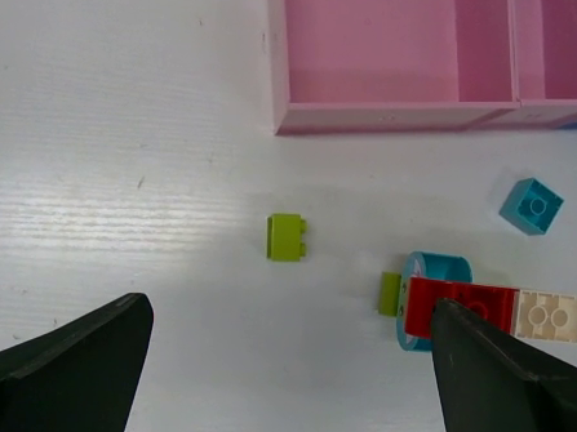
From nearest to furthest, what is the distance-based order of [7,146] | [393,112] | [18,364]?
[18,364] → [393,112] → [7,146]

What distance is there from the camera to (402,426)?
372mm

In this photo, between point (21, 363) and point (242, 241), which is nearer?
point (21, 363)

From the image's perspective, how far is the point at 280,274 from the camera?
366 millimetres

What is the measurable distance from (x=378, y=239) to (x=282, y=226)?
0.083m

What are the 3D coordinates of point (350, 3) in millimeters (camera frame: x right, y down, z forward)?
(46, -157, 383)

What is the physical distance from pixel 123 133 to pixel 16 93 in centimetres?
7.3

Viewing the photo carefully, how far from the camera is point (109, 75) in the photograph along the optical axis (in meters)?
0.358

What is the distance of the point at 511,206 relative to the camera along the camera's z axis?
38.1 centimetres

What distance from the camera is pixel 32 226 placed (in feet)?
1.130

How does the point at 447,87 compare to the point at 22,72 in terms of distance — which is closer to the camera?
the point at 22,72

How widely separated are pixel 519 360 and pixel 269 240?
26.8 centimetres

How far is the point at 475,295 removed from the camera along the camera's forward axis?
0.866 feet

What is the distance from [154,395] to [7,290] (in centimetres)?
12.1

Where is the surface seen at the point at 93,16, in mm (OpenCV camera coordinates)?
(-133, -136, 359)

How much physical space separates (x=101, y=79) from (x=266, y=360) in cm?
22.7

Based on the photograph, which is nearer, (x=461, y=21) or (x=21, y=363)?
(x=21, y=363)

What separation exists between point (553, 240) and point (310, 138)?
8.35 inches

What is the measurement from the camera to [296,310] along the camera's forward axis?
0.366 meters

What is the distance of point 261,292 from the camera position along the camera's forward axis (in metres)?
0.363

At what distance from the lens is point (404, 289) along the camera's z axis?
328 millimetres

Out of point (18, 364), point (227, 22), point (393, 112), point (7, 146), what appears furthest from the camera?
point (227, 22)

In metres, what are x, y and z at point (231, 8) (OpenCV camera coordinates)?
(-0.040, -0.148, 0.373)
